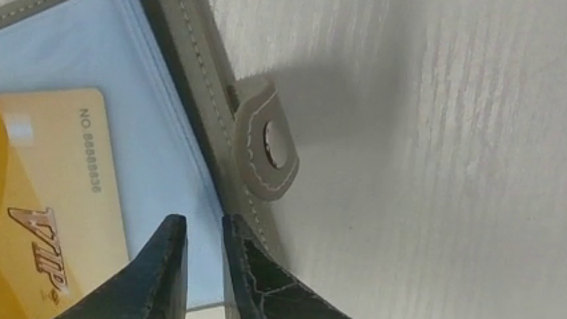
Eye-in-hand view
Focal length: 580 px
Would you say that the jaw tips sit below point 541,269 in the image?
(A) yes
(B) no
B
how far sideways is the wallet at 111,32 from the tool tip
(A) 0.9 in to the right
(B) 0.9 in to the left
B
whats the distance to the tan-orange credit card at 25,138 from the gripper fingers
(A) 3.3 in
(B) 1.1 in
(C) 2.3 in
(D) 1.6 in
C
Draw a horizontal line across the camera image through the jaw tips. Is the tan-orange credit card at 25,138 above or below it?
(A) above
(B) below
A
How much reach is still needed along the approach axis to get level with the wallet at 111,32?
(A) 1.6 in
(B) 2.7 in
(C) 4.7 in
A
